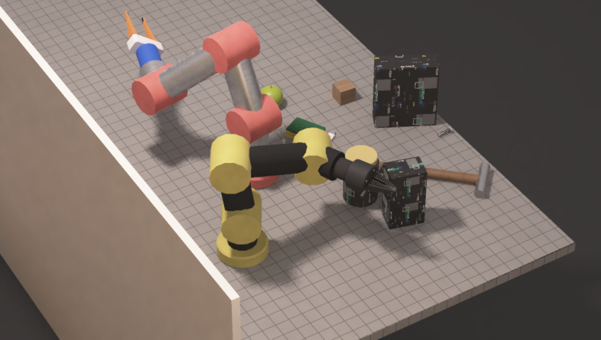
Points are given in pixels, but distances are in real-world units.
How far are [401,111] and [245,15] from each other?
65.4 cm

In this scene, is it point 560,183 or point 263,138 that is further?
point 560,183

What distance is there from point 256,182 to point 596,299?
1.309 metres

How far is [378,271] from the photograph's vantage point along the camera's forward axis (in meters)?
4.119

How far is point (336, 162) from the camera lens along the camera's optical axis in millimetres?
4093

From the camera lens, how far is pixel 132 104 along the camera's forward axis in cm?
460.7

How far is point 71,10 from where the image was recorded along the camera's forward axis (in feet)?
16.192

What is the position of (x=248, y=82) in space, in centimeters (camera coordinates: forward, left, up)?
(420.7, 12.6, 21.3)

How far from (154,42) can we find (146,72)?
0.452 feet

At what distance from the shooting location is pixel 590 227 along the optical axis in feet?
17.567

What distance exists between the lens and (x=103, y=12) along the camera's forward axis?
193.99 inches

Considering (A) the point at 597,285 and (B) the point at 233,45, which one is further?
(A) the point at 597,285

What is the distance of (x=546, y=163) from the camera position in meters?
5.586

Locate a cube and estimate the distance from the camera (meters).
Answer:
[344,92], 4.577 meters

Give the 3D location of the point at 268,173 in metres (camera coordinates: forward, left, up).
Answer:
(4.035, 0.075, -0.007)

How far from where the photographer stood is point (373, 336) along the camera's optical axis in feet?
13.035

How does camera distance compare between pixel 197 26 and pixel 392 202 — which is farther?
pixel 197 26

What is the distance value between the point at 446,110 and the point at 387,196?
64.92 inches
